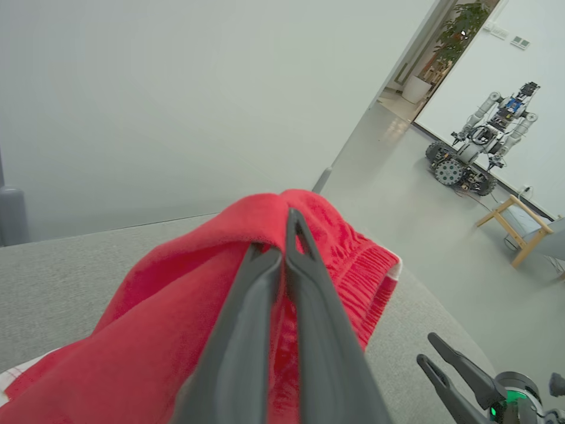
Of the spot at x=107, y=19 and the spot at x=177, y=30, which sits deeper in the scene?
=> the spot at x=177, y=30
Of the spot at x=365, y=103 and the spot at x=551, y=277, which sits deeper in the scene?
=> the spot at x=551, y=277
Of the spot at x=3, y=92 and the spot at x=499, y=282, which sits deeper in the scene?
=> the spot at x=499, y=282
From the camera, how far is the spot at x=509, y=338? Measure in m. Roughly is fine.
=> 1.38m
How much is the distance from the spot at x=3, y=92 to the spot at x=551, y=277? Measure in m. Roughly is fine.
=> 3.00m
